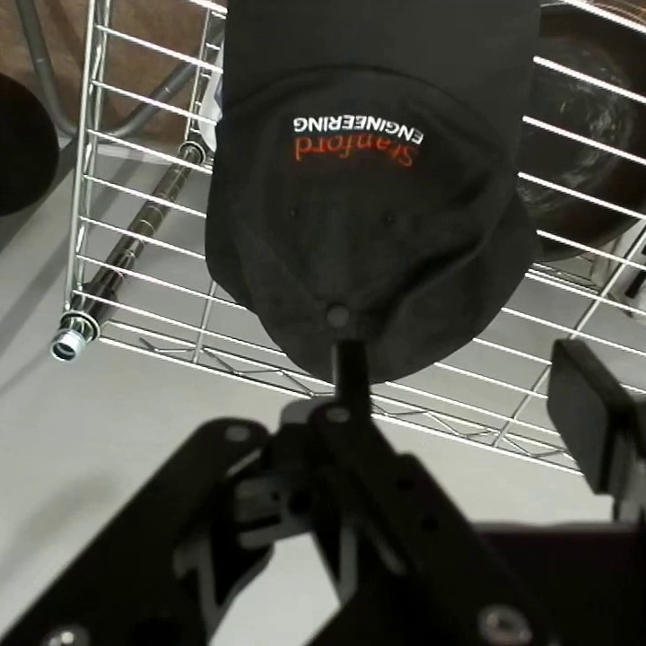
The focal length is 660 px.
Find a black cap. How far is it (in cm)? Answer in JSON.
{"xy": [371, 231], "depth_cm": 35.9}
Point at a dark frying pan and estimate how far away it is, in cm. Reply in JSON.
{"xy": [594, 46], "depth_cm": 61.0}
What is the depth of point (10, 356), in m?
0.88
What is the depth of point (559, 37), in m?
0.61
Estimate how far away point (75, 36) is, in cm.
131.1
